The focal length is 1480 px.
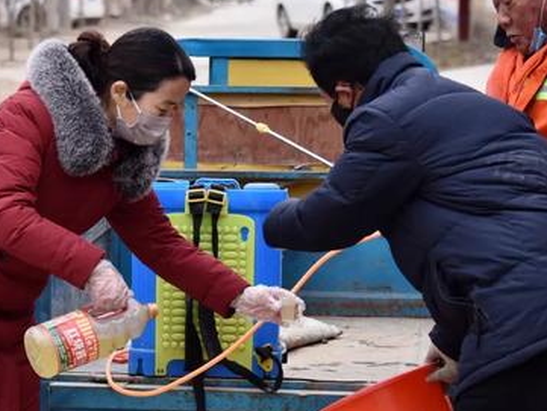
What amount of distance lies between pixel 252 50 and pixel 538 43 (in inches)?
80.6

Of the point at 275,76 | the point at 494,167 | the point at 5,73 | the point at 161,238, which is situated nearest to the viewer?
the point at 494,167

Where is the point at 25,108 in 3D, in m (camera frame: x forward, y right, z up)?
(3.36, -0.57, 0.22)

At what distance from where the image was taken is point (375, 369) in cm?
457

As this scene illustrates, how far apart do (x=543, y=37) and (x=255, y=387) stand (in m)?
1.23

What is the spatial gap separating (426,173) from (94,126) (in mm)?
768

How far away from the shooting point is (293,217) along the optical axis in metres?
3.40

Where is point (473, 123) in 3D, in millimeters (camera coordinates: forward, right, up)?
(3202, 433, 177)

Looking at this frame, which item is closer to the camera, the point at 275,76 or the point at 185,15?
the point at 275,76

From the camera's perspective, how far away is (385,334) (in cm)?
514

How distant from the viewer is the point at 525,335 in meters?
3.07

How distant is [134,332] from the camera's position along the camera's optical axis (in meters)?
3.51

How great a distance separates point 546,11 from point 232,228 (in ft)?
3.62

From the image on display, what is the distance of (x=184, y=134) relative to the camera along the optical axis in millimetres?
5677

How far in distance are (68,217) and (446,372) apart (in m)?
0.97

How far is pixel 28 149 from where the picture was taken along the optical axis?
3.30m

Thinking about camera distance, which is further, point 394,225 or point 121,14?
point 121,14

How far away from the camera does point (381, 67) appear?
3319 mm

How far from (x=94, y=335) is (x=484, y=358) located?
0.89 m

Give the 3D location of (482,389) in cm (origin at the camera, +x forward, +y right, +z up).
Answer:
(315, 44, -39)

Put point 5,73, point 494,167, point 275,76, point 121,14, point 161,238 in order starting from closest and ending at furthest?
point 494,167
point 161,238
point 275,76
point 5,73
point 121,14

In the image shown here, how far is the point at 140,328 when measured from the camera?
353 centimetres

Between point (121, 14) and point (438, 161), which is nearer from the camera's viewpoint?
point (438, 161)
